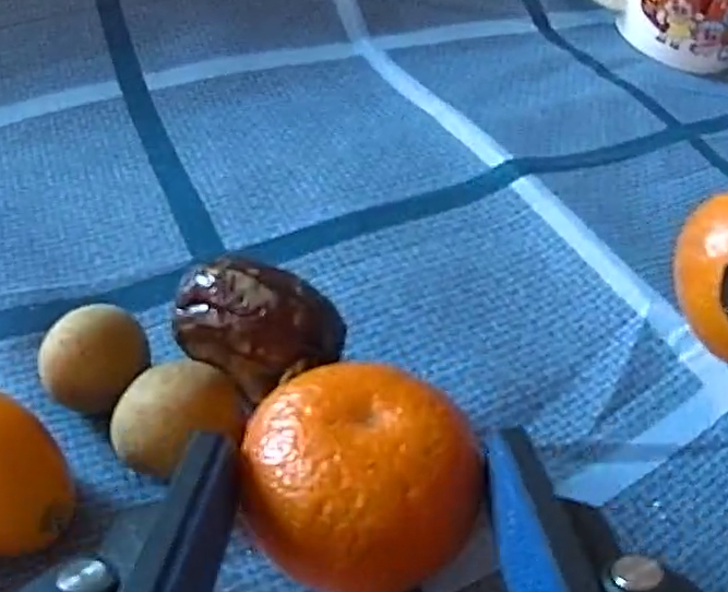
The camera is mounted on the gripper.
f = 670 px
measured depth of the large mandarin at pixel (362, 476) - 10.8 centimeters
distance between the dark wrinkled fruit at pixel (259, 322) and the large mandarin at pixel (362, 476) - 4.2 centimeters
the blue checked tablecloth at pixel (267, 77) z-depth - 25.8 centimeters
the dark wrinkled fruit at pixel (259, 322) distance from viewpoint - 13.4 centimeters
